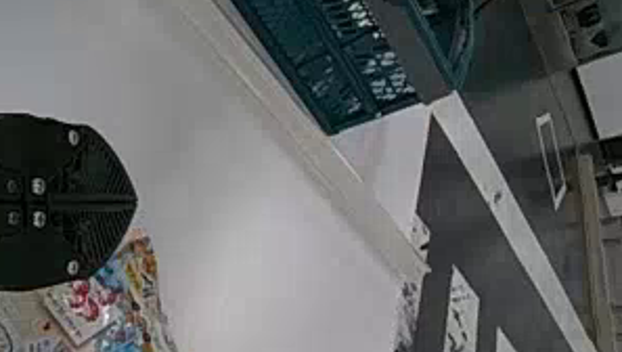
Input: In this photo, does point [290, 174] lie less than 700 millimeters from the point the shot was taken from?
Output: Yes.
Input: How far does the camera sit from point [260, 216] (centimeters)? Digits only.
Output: 43.6
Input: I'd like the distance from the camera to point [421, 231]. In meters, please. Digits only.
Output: 2.502
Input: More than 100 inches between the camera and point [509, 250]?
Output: Yes.
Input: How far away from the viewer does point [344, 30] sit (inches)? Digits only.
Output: 18.4
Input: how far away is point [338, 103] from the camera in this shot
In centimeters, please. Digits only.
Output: 52.8
